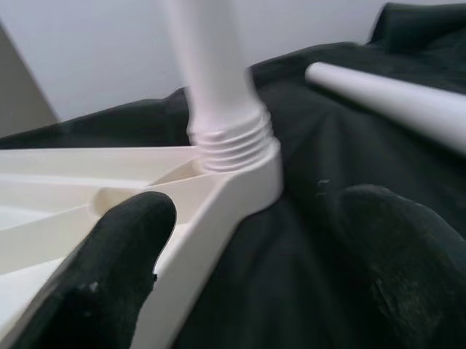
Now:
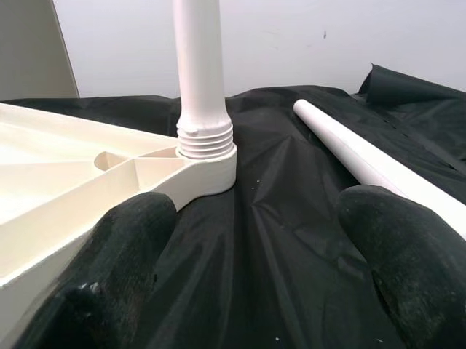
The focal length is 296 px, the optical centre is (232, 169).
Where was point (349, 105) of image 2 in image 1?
[373, 56]
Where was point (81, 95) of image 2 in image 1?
[60, 119]
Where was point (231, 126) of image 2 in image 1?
[262, 115]
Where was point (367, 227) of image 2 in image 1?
on the gripper
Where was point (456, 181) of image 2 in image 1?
out of view
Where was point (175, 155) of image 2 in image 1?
[200, 172]
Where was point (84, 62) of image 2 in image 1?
[54, 81]
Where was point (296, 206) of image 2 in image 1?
hidden
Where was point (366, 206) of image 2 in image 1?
on the gripper
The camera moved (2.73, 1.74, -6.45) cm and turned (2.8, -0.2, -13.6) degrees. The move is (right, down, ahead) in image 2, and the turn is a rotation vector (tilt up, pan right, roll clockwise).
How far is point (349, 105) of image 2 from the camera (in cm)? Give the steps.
In image 1: (373, 56)
Lens distortion: small
Without the rotation = (373, 56) rotated by (-2.8, 0.2, 13.6) degrees = (393, 108)
Shift in x = 393 - 349 = 44 px
Pixels from centre = 393 - 232 = 161 px
Depth = (focal length * move right - pixels from centre * move ahead) / shift = (296 * 2.73 - 161 * (-6.45)) / 44 = (808.08 - (-1038.45)) / 44 = 1846.53 / 44 = 42.0 cm
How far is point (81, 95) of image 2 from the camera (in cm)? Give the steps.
In image 1: (60, 119)
Lens distortion: small
Without the rotation = (60, 119) rotated by (-2.8, 0.2, 13.6) degrees = (78, 95)
Shift in x = 78 - 81 = -3 px, too small to triangulate
Depth ≈ 57.2 cm
